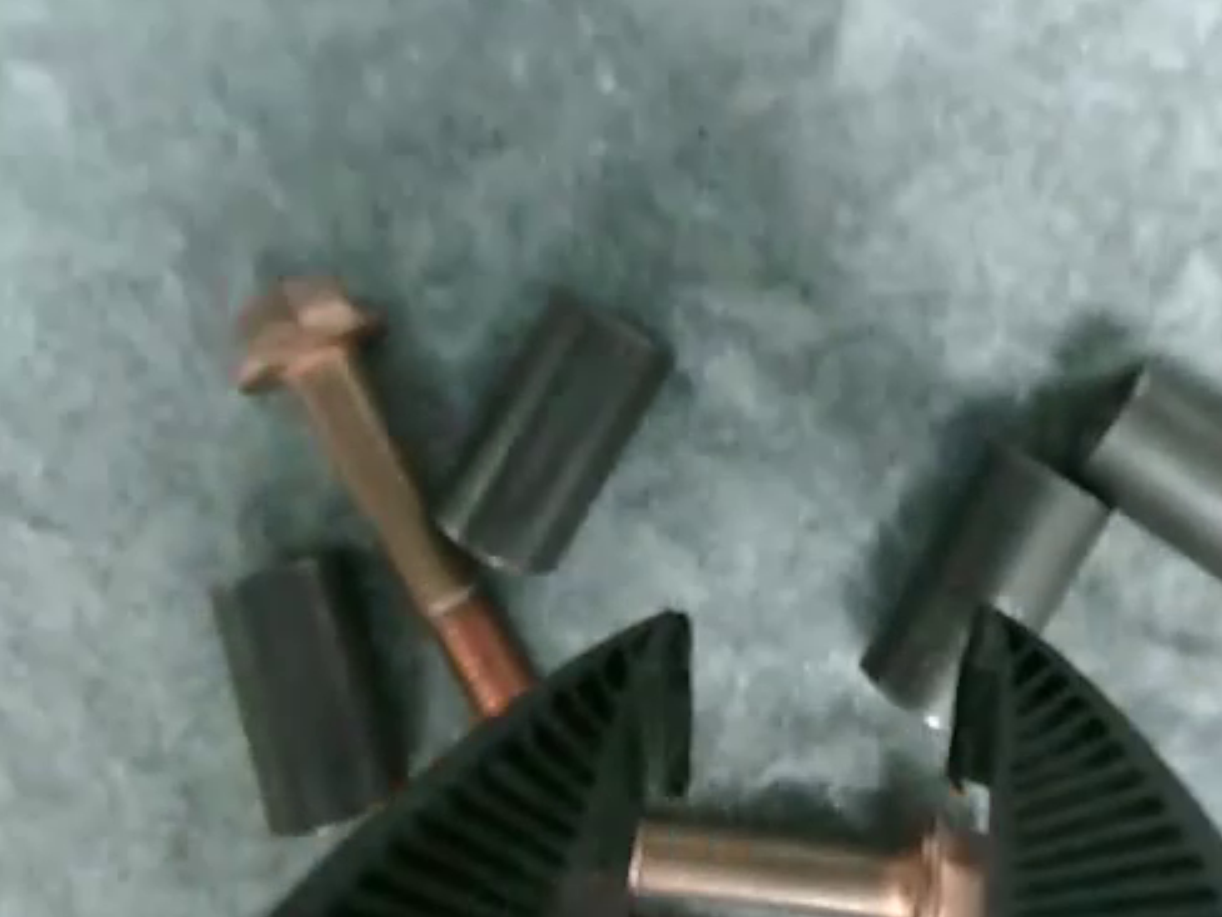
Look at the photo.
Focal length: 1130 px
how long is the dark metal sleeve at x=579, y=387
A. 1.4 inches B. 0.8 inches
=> A
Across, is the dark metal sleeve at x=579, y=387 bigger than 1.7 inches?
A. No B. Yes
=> A
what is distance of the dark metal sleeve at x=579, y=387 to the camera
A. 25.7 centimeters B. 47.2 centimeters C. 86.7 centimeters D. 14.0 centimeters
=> D
